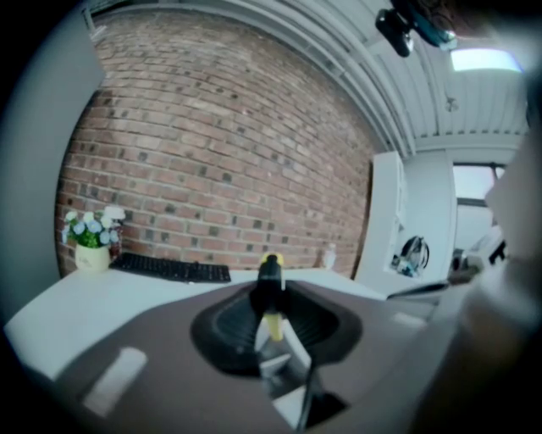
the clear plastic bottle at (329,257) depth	747 mm
